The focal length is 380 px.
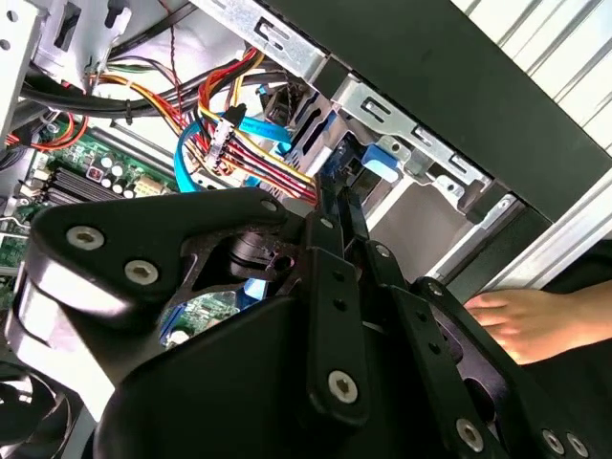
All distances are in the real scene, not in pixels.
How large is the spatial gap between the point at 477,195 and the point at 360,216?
0.215 ft

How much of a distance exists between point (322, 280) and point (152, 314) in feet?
0.12

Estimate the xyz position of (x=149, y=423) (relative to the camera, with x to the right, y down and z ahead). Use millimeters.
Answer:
(-22, 28, 53)

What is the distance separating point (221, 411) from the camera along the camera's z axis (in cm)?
5.9

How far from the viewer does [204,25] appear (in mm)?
269

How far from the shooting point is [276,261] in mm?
115

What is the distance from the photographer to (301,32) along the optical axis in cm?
12.9

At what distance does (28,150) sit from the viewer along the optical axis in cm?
29.1

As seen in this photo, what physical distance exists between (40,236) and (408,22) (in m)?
0.12

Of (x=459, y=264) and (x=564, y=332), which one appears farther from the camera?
(x=564, y=332)

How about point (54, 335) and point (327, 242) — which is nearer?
point (54, 335)

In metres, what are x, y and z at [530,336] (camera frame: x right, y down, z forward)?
(0.242, 0.116, 0.401)

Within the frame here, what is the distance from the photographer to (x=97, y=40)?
0.718 ft

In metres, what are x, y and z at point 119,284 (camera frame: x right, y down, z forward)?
(-0.033, 0.010, 0.066)

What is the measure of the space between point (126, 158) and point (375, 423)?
29.7 centimetres

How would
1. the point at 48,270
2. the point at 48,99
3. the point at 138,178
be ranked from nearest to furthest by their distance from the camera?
the point at 48,270
the point at 48,99
the point at 138,178

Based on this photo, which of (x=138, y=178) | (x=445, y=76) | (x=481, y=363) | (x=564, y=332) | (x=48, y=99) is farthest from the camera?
(x=564, y=332)

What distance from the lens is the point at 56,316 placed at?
0.223 ft

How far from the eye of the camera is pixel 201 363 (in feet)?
0.21

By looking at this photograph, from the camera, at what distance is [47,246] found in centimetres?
6.5

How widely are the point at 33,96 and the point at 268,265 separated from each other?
16.6 centimetres

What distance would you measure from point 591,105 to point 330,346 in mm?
390

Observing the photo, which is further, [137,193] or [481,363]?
[137,193]
